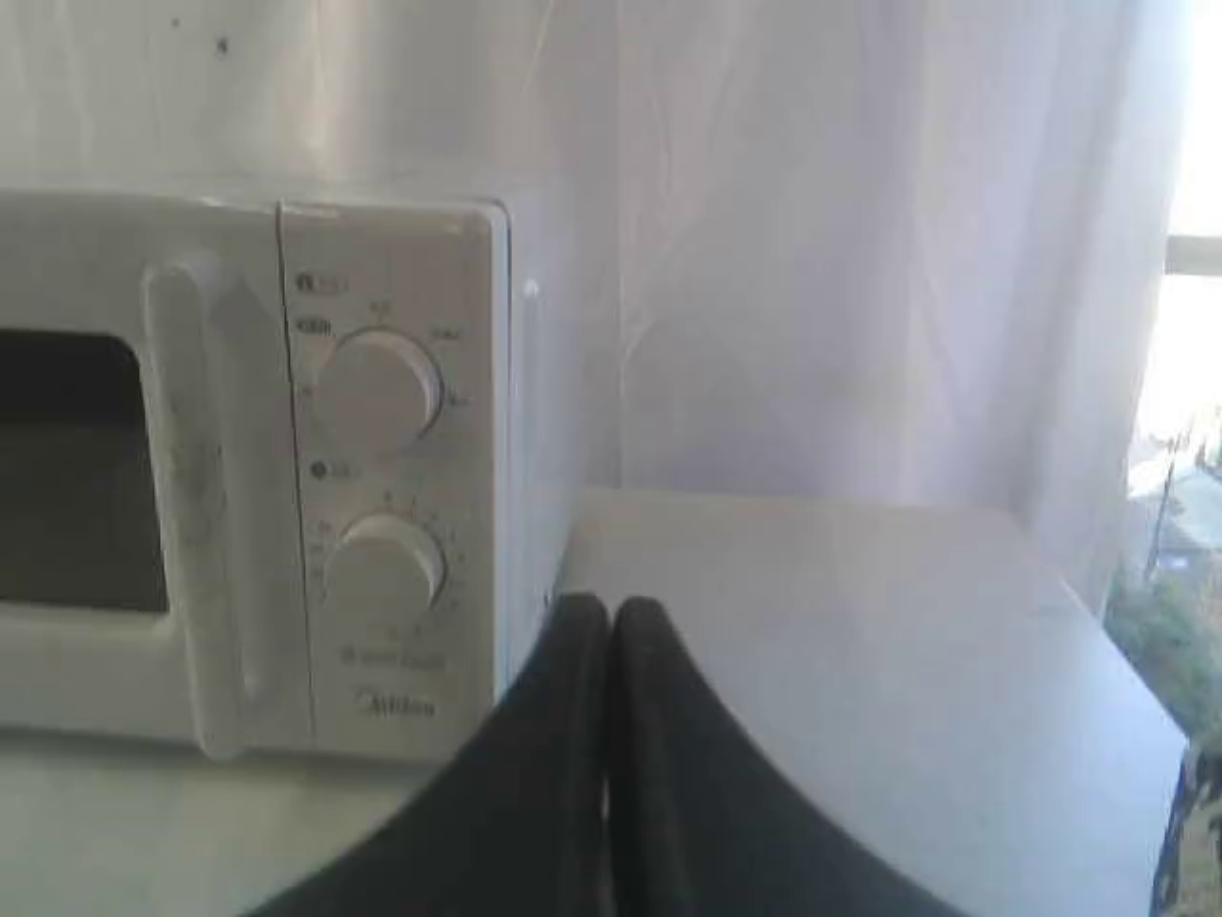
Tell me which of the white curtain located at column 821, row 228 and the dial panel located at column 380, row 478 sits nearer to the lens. dial panel
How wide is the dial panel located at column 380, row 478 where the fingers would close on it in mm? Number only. 76
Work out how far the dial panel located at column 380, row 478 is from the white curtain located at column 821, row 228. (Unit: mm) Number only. 432
